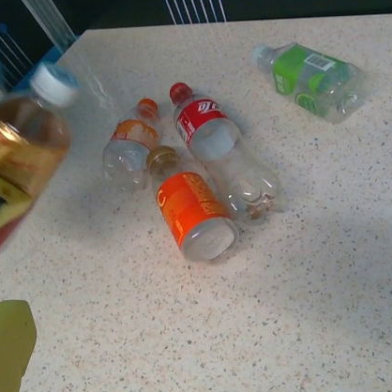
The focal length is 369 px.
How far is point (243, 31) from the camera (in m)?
0.620
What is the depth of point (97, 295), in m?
0.393
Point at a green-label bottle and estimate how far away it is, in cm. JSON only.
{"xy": [315, 76], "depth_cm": 41.0}
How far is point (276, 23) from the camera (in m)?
0.604
